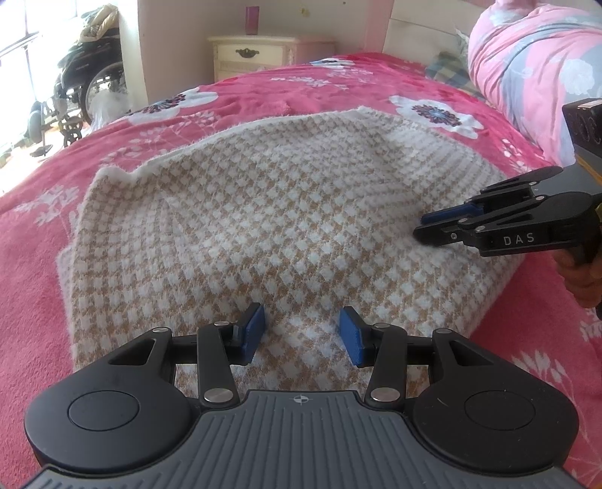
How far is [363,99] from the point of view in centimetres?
53.9

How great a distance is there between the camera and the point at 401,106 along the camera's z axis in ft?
1.773

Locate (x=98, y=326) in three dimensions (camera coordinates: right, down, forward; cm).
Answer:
(-11.8, 4.5, 13.0)

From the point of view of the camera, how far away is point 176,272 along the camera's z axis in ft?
0.544

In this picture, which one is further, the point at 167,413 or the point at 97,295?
the point at 97,295

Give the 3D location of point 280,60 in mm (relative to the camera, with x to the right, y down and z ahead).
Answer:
(-96, -808, 1019)

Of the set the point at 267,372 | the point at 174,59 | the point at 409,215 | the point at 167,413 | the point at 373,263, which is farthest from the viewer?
the point at 174,59

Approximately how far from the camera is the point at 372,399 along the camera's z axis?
6.1 cm

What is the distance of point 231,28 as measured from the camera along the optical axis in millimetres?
1190

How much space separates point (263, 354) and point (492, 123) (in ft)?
2.469

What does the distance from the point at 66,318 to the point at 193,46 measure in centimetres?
154.2

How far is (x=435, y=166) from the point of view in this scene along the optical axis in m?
0.278

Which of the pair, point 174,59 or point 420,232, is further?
point 174,59

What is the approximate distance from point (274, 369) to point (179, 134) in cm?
36.4

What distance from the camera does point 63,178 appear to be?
28.6 centimetres

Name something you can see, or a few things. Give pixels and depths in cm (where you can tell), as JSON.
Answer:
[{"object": "tan-and-white checked knit garment", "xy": [285, 210], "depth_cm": 20.9}, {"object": "cream nightstand", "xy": [256, 56], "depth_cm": 106.3}, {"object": "wheelchair", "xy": [87, 78], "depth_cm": 109.8}, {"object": "rolled pink-and-grey quilt", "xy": [534, 63]}]

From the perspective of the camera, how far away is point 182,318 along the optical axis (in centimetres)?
14.5

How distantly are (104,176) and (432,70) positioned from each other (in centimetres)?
105.9
